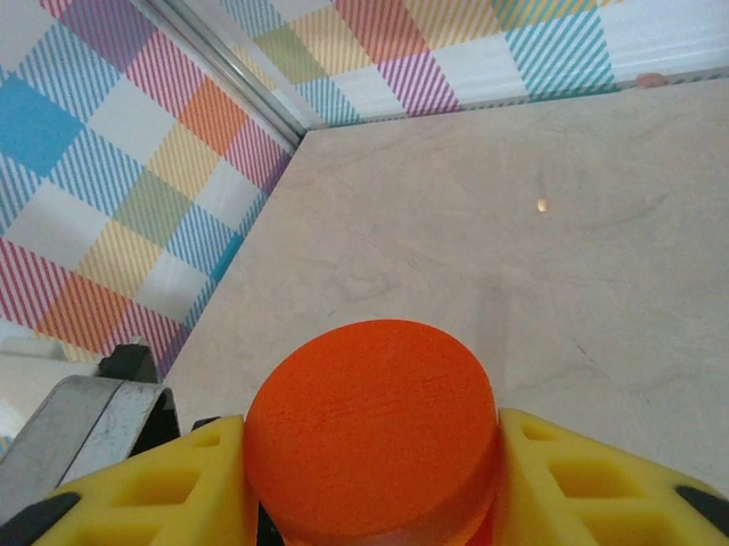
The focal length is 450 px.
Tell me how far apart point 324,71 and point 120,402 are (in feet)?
2.002

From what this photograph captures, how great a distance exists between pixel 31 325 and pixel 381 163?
500 mm

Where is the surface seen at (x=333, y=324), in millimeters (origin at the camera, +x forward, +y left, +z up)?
(490, 28, -55)

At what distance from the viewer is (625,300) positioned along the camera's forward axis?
324 millimetres

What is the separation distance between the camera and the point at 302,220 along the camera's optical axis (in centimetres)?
62.8

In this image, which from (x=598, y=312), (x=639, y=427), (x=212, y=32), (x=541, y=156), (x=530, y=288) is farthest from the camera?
(x=212, y=32)

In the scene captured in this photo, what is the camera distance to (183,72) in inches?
25.97

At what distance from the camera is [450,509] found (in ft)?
0.245

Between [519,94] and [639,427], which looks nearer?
[639,427]

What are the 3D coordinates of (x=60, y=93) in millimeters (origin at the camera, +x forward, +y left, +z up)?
(559, 376, 228)

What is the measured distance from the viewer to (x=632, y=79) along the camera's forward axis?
1.365ft

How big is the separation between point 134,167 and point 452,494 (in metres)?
0.678

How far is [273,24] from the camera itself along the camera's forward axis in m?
0.581

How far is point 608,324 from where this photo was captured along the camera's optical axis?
1.059 feet

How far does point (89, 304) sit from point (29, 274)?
3.19 inches

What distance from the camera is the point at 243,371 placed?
1.779 ft

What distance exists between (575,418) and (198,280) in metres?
0.592

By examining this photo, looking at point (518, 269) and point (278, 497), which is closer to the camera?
point (278, 497)

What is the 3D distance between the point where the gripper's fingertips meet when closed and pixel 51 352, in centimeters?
8.5

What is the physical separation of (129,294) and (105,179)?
0.166 meters

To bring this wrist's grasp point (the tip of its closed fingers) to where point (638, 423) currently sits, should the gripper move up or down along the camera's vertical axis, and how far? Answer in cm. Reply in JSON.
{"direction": "down", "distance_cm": 6.0}

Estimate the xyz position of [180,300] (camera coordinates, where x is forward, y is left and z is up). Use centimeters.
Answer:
(70.8, 28.3, -4.2)

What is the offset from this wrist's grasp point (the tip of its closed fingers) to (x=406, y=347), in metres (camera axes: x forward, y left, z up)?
(0.004, -0.009, 0.019)

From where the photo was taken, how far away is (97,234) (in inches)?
24.08

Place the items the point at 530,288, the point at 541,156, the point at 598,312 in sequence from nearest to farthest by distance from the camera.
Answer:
the point at 598,312, the point at 530,288, the point at 541,156

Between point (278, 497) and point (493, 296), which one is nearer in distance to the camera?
point (278, 497)

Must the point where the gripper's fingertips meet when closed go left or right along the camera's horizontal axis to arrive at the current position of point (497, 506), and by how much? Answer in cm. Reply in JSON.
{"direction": "right", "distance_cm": 2.4}
